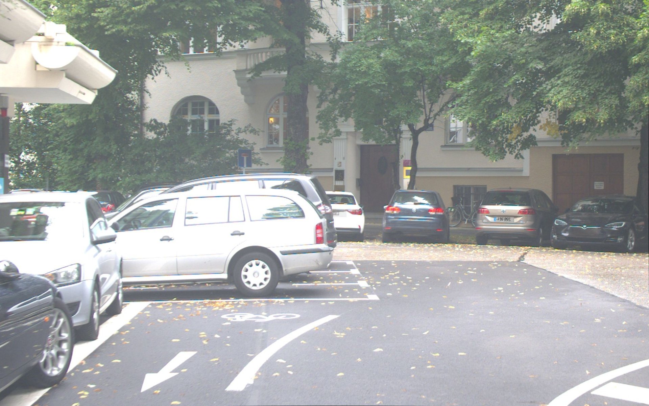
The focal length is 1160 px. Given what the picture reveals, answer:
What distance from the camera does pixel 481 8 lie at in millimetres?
30607

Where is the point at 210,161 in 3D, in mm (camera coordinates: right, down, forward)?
(-3676, -1213, 37987)

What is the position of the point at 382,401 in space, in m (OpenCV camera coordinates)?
(0.42, 1.39, 8.00)

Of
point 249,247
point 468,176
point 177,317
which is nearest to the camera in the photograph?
point 177,317

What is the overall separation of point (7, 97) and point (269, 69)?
53.4ft

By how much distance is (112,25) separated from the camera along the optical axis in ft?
110

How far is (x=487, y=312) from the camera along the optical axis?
541 inches

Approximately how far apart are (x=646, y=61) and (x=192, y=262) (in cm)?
1452

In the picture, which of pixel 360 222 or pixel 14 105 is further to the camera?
pixel 360 222

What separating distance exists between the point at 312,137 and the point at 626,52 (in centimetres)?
1055

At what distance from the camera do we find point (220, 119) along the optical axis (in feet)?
153

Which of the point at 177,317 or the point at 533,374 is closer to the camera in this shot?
the point at 533,374

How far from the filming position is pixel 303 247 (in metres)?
15.5

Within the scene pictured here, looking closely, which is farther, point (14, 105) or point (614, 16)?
point (614, 16)

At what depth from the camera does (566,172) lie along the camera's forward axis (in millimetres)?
39697

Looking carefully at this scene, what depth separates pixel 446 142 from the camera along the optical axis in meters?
41.6

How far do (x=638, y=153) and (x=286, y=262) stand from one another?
25.4 metres

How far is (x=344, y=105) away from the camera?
43.6 m

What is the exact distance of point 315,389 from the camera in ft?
27.4

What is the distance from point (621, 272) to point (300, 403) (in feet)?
43.8

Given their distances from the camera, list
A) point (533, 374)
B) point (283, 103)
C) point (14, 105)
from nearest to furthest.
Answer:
point (533, 374) → point (14, 105) → point (283, 103)

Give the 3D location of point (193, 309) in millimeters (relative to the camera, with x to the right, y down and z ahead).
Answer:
(-1583, 1350, 14240)

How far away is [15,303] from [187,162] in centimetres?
3169
